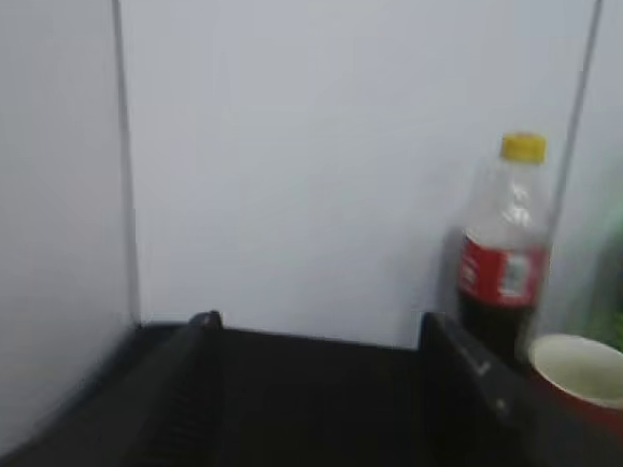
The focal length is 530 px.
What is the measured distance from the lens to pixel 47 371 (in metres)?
0.425

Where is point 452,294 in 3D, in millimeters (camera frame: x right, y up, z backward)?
(131, -56, -496)

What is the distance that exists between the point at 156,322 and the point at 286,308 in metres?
0.137

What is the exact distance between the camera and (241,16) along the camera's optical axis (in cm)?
43.2

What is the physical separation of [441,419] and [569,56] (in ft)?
1.309

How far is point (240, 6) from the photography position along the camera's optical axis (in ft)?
1.408

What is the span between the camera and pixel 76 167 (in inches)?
16.65

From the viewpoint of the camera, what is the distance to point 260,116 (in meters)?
0.459

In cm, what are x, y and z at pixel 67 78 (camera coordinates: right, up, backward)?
(-18.4, 11.7, -39.6)

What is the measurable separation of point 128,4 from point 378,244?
0.984 ft

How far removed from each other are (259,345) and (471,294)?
8.04 inches

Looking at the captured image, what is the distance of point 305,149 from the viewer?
0.464 meters

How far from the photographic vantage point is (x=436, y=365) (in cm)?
10.0

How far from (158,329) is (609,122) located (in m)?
0.445

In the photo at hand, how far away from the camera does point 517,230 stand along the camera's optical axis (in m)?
0.395

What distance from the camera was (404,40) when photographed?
42.1 centimetres

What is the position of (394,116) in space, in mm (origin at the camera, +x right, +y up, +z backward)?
(70, 99, -443)

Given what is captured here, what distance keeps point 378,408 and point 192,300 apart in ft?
0.703
